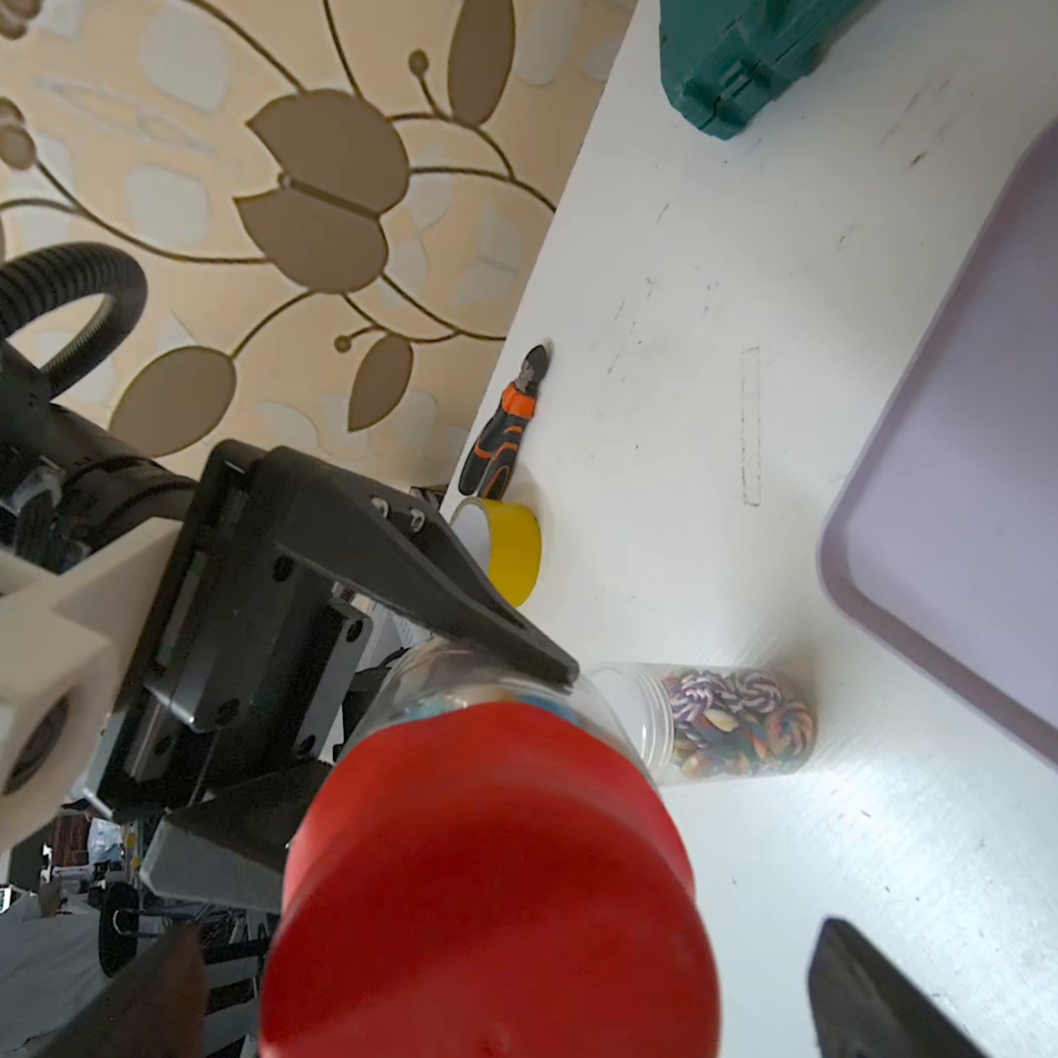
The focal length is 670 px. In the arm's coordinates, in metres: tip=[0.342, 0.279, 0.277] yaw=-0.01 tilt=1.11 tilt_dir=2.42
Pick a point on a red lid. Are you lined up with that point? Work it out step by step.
Red lid: at (489, 1011)
Spot straight below the gripper: (492, 968)
Error right in the image: about 0.010 m
Error up in the image: about -0.001 m
Image right, in the arm's axes = (cos(yaw), sin(yaw)) = (cos(-0.01), sin(-0.01)) = (1.000, -0.010)
Image up, in the arm's axes = (-sin(yaw), cos(yaw)) = (0.010, 1.000)
Move = error right * image right + error up * image up = 0.010 * (1.000, -0.010) + (-0.001) * (0.010, 1.000) = (0.010, -0.001) m
Target = tip + move = (0.342, 0.279) + (0.010, -0.001) = (0.352, 0.278) m
Length of the move = sqrt(0.010^2 + (-0.001)^2) = 0.010 m
Lined up (within 0.02 m)? 0.010 < 0.02, so yes
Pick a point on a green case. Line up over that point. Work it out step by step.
Green case: at (735, 47)
Spot straight below the gripper: (492, 968)
Error right in the image: about -0.110 m (measured in the arm's xy plane; from this camera angle, the point appears right of the landing spot)
Error up in the image: about 0.366 m
Image right, in the arm's axes = (cos(yaw), sin(yaw)) = (cos(-0.01), sin(-0.01)) = (1.000, -0.010)
Image up, in the arm's axes = (-sin(yaw), cos(yaw)) = (0.010, 1.000)
Move = error right * image right + error up * image up = -0.110 * (1.000, -0.010) + 0.366 * (0.010, 1.000) = (-0.106, 0.367) m
Target = tip + move = (0.342, 0.279) + (-0.106, 0.367) = (0.236, 0.646) m
Length of the move = sqrt((-0.106)^2 + 0.367^2) = 0.382 m
Lined up before the move (within 0.02 m)? 0.382 >= 0.02, so no
